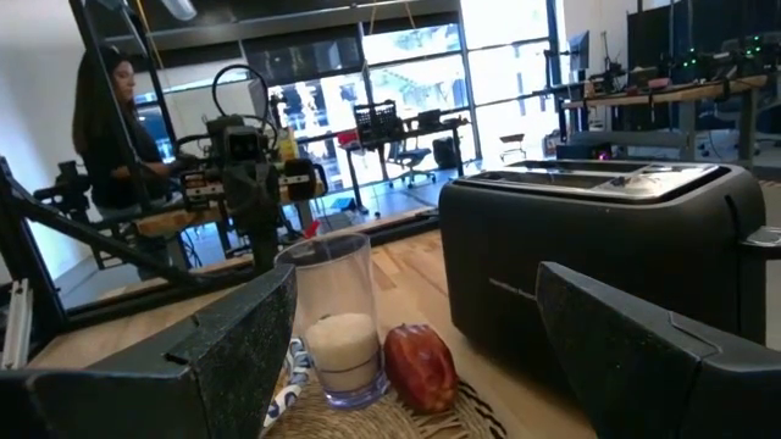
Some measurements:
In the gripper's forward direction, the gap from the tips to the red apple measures 6.7 inches.
